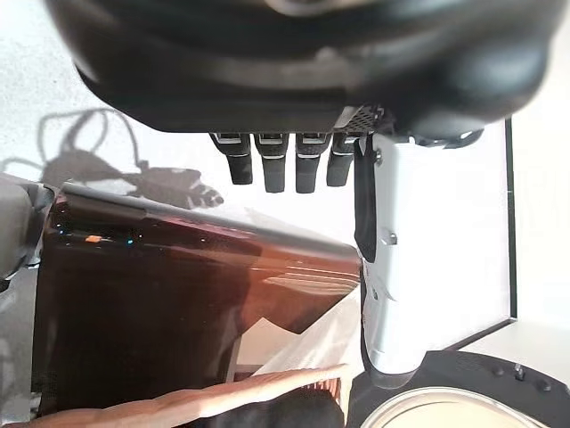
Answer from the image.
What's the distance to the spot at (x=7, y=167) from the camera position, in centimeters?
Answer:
approx. 41.0 centimeters
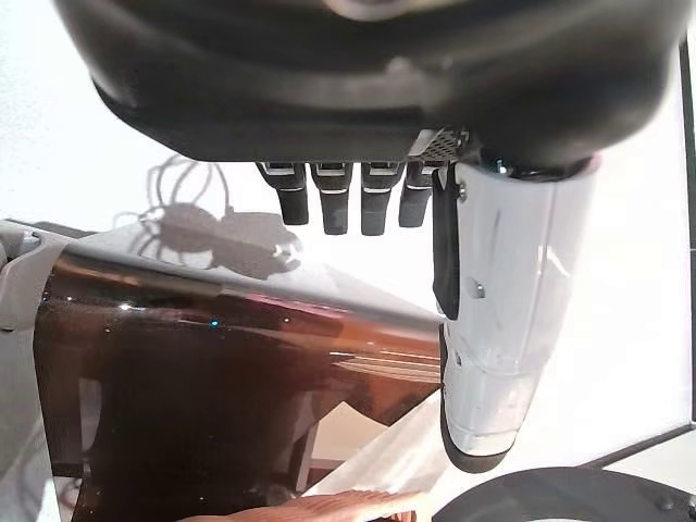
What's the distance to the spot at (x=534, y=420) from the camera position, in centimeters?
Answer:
approx. 89.7 centimeters
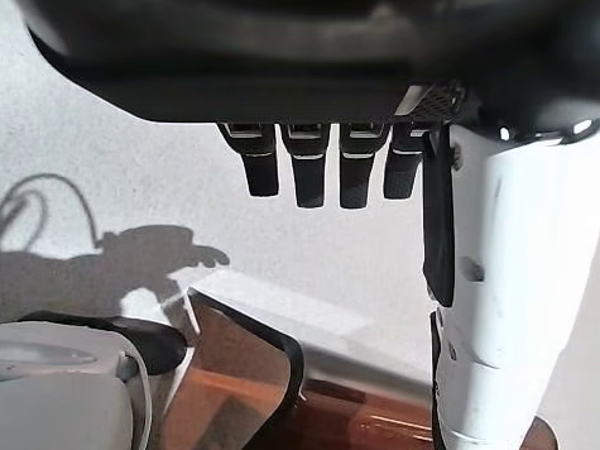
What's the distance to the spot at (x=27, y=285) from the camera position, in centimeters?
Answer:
approx. 48.0 centimeters
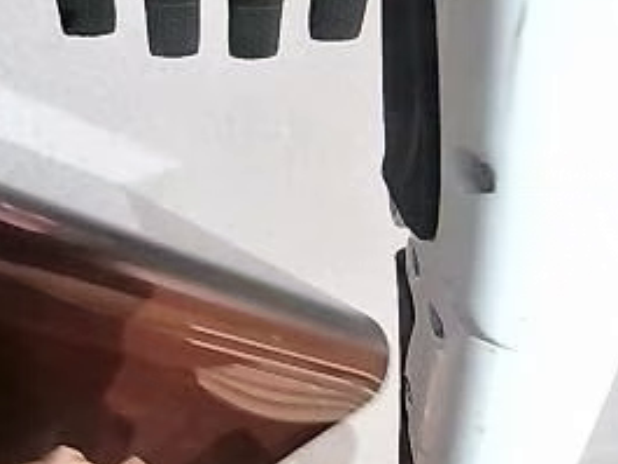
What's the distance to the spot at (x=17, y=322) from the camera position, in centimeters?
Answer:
approx. 30.0 centimeters
